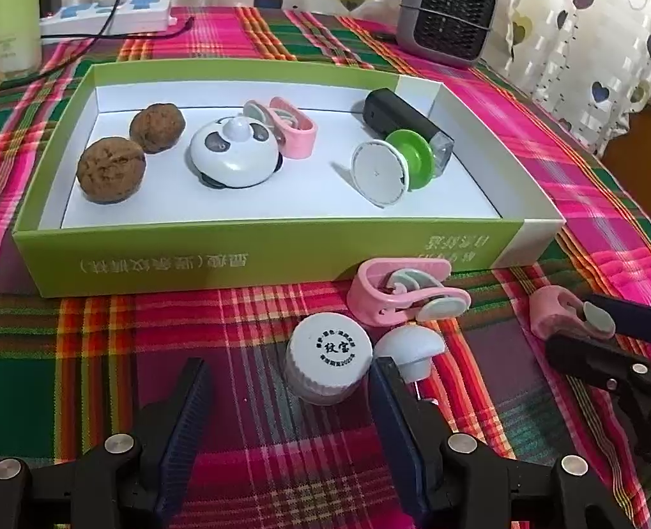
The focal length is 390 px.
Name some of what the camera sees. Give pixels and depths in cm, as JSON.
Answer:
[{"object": "panda-faced gadget", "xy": [234, 151], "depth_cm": 17.6}, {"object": "white cap", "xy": [328, 355], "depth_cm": 12.0}, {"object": "pink clip", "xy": [408, 290], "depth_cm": 15.5}, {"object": "grey heater", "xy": [446, 9], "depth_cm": 36.8}, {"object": "green-and-white box", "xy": [188, 262], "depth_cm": 12.8}, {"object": "green spool", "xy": [390, 162], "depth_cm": 18.0}]

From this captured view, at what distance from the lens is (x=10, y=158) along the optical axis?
16.6 centimetres

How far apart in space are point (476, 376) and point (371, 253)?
66 mm

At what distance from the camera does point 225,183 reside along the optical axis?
179 millimetres

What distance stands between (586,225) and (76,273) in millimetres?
317

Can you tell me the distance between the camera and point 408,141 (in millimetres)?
197

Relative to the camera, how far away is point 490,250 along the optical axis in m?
0.174

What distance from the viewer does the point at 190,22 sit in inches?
13.74

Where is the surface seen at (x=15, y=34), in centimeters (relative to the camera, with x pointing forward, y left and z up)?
(20.2, 24.4, 18.9)

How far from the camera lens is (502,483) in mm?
65

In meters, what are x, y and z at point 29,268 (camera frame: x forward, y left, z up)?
(0.107, 0.101, -0.001)

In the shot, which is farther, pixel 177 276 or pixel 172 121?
pixel 172 121

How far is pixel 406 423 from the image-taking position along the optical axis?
87mm

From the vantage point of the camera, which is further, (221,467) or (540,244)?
(540,244)

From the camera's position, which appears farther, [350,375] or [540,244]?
[540,244]

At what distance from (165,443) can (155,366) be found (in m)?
0.050

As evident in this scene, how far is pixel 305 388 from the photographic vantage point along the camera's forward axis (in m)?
0.118

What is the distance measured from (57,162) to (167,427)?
127 mm
